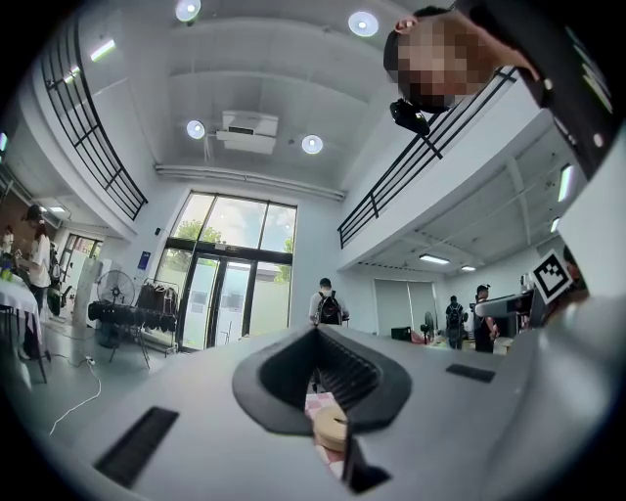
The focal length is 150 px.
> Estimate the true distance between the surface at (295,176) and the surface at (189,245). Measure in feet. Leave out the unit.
12.3
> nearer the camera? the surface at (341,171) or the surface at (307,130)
surface at (307,130)
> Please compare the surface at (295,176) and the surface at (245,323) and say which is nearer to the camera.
surface at (245,323)
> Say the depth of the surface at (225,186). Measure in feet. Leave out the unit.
12.6
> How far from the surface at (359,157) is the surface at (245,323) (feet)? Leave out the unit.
16.1
